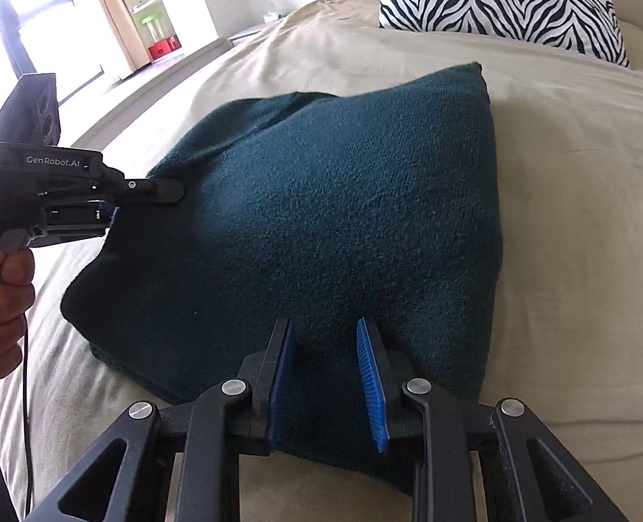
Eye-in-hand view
<question>In the actual world, point (117, 217) is how far from point (482, 41) (centimetres)?</question>
<answer>59.9 cm</answer>
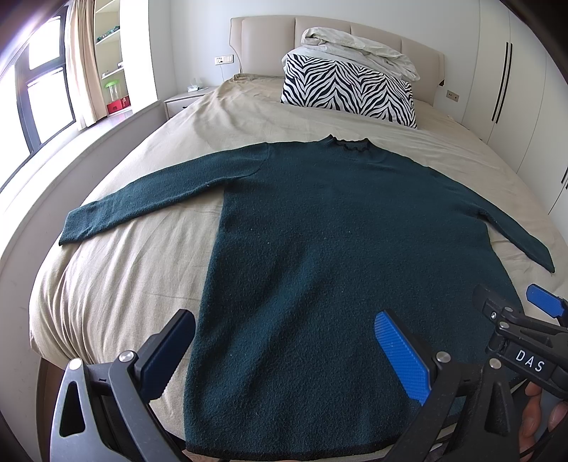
<question>In the actual world, point (304, 424) is how far from point (210, 191) (centimetres)?</question>
<answer>31.8 cm</answer>
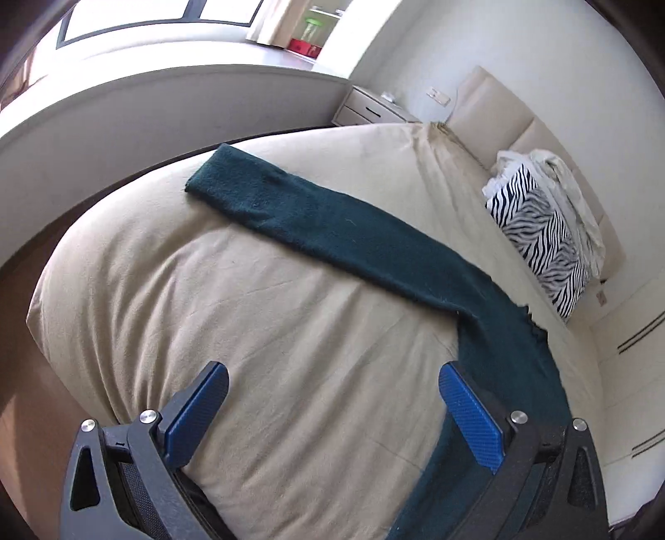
<question>In the actual world, point (397, 393) is how far from point (351, 371) (centimetres)?</question>
<answer>4.8 cm</answer>
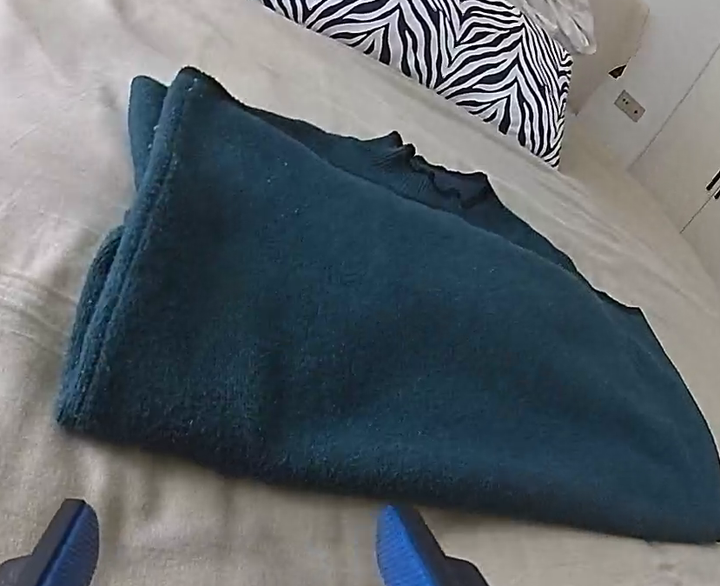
<question>In the actual world, point (243, 471) is how far from point (349, 298) (centimetres)?</question>
<answer>11.2 cm</answer>
